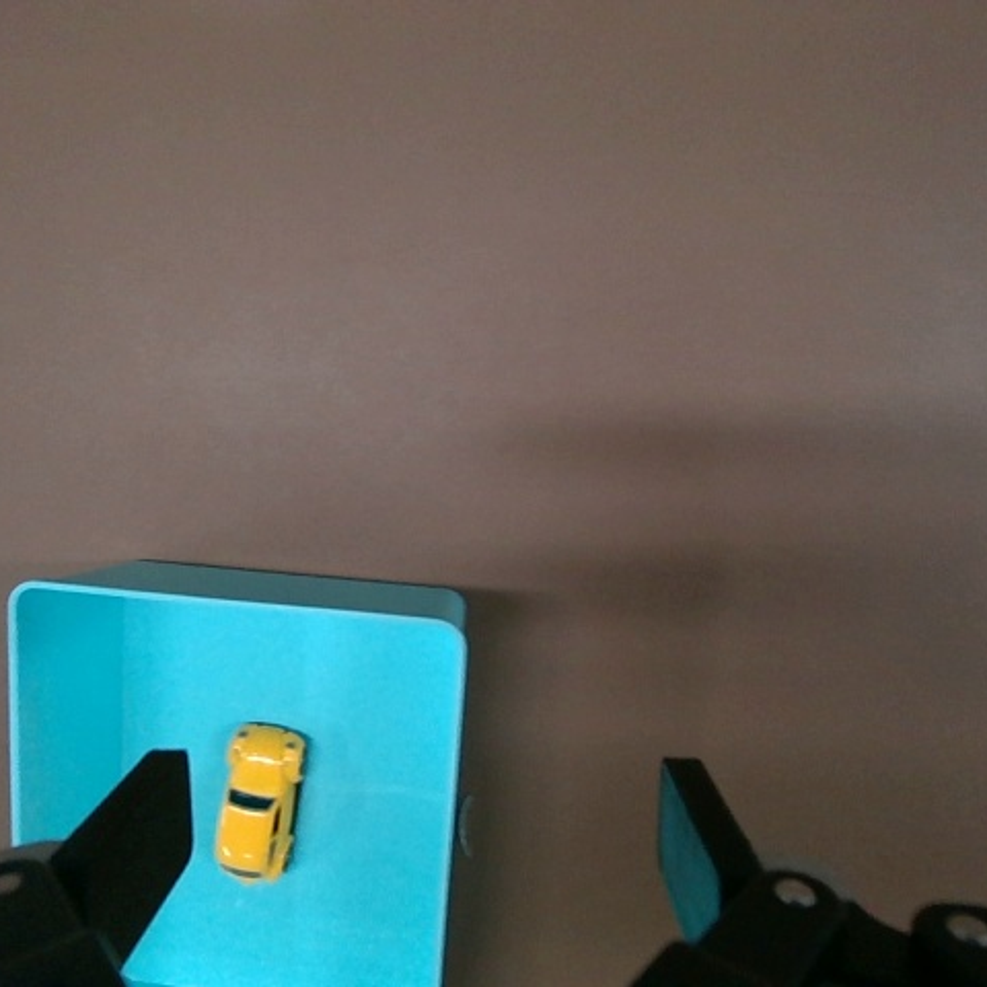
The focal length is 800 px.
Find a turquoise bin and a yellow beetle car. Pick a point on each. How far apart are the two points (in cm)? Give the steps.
Turquoise bin: at (138, 656), depth ≈ 52.9 cm
Yellow beetle car: at (253, 833), depth ≈ 49.8 cm
Gap in the image plane ≈ 13.5 cm
Depth gap = 52.9 - 49.8 = 3.1 cm
Straight-line distance = √(gap in the image plane² + depth gap²) = √(13.5² + 3.1²) = 13.9 cm
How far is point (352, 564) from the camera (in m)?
0.506
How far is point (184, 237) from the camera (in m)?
0.487
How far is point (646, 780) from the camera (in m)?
0.508
